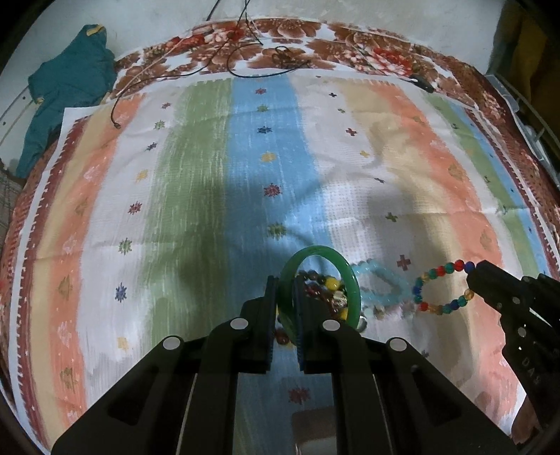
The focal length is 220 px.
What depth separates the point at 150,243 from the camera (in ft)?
0.74

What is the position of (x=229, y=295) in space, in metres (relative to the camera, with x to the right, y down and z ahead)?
(-0.051, 0.068, 0.206)

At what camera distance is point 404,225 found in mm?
242

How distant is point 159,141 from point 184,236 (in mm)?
194

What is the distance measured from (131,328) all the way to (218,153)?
0.835ft

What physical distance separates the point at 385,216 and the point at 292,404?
0.24 m

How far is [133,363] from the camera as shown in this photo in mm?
160

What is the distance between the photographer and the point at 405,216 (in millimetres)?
248

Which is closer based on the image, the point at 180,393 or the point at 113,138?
the point at 180,393

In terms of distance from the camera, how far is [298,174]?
0.27 meters

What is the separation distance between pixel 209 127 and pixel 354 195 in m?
0.25

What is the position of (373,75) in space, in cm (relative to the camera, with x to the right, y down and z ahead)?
(25.0, -41.5, 44.5)

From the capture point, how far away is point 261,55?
45.8cm

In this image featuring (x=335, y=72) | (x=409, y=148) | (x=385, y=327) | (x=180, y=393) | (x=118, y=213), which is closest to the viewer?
(x=180, y=393)

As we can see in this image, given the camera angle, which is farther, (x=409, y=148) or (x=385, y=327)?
(x=409, y=148)

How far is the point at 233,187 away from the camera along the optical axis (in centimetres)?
26.6

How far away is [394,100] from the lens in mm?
388
